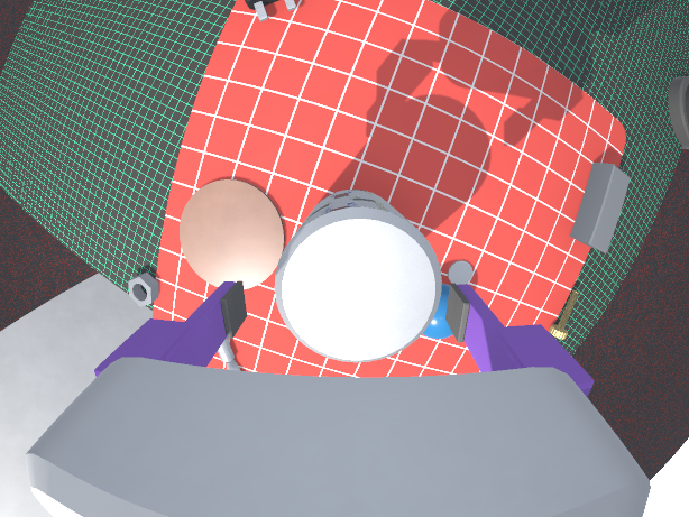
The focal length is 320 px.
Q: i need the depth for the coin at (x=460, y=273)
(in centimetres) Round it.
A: Relative to the camera, the coin at (x=460, y=273) sits at a depth of 24 cm.
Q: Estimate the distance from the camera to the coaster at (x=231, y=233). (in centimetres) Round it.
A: In this image, the depth of the coaster at (x=231, y=233) is roughly 23 cm.
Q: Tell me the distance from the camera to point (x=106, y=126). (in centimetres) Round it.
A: Measured from the camera, point (x=106, y=126) is 21 cm away.
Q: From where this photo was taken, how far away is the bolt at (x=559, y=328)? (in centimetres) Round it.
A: The distance from the camera to the bolt at (x=559, y=328) is 25 cm.
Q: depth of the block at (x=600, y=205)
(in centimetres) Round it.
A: The camera sees the block at (x=600, y=205) at a depth of 20 cm.
